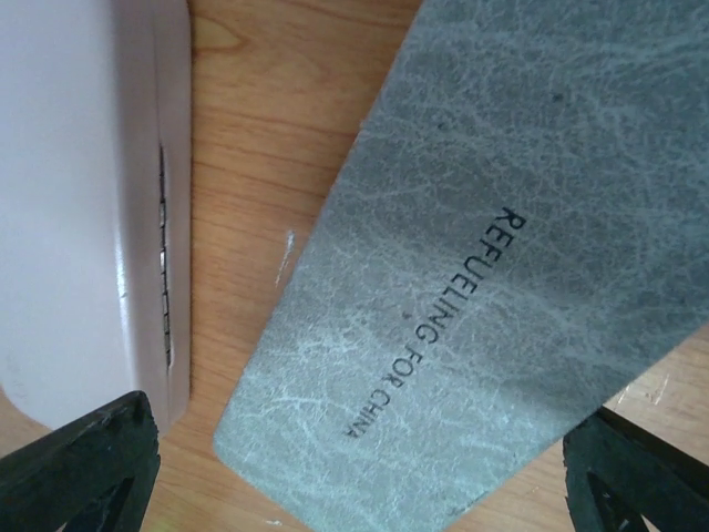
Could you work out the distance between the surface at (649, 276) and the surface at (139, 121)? 11 cm.
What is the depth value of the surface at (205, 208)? 14 cm.
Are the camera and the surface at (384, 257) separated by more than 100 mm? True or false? False.
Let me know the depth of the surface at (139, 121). 10 cm.
